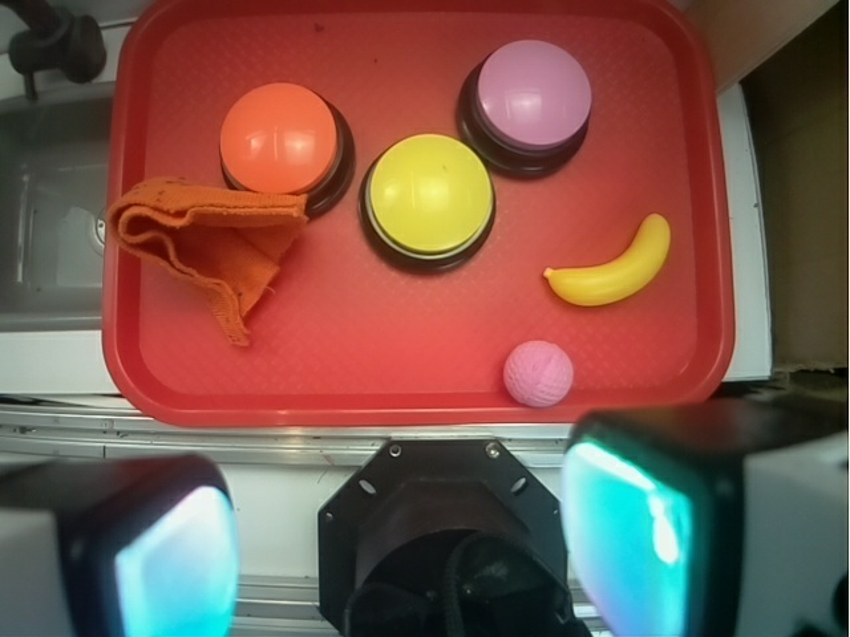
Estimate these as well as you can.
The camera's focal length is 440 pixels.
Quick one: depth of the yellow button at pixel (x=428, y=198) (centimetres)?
about 25.7 cm
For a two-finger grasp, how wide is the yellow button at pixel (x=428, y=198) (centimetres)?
about 7.4 cm
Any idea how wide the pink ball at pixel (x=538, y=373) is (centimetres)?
about 4.1 cm
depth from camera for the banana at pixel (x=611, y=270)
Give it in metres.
about 0.276 m
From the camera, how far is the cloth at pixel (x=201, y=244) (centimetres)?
about 25.9 cm
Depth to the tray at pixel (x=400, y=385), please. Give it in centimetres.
about 29.0 cm
